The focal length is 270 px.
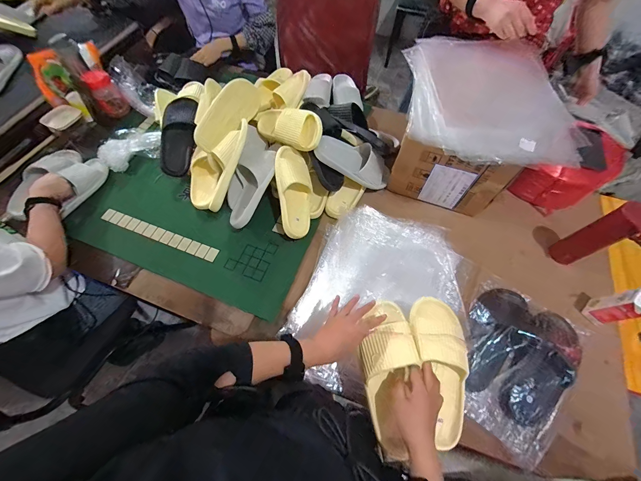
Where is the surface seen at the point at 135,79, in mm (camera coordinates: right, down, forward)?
(-665, -579, 976)

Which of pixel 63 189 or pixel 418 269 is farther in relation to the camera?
pixel 63 189

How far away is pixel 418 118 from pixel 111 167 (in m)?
0.935

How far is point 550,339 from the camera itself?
582mm

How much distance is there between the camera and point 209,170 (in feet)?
2.733

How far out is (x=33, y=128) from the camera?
881 millimetres

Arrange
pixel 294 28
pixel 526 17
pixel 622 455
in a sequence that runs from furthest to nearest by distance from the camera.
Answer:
pixel 294 28
pixel 526 17
pixel 622 455

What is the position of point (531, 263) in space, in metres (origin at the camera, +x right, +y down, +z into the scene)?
(0.590, 0.064, 0.761)

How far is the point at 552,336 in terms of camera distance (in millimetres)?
587

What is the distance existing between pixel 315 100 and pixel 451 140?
485 mm

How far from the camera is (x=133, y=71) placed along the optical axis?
0.971 meters

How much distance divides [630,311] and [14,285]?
1333 mm

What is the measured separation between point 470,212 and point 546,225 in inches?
8.50

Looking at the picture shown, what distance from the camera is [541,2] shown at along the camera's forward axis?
739 mm

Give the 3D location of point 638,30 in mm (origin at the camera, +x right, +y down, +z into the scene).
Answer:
(1701, -1120, 1451)

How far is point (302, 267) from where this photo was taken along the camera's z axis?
746mm

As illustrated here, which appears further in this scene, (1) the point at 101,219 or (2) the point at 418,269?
(1) the point at 101,219

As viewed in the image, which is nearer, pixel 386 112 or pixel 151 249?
pixel 151 249

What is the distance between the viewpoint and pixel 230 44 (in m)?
1.101

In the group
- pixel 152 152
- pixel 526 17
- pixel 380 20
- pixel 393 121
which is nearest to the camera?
pixel 526 17

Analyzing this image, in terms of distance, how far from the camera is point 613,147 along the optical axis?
0.729 m

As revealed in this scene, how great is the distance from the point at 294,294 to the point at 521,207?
716 millimetres

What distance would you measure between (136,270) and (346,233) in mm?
578
